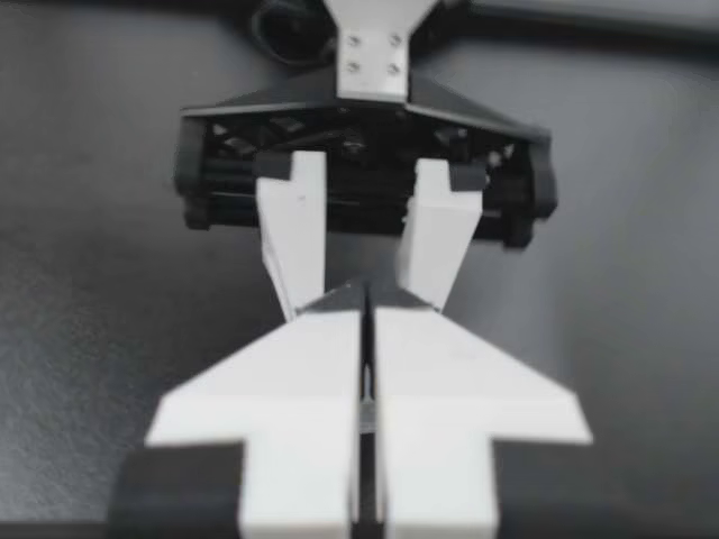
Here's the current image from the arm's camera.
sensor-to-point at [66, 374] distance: 32.1 cm
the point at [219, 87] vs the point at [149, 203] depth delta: 7.2 cm
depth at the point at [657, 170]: 46.2 cm
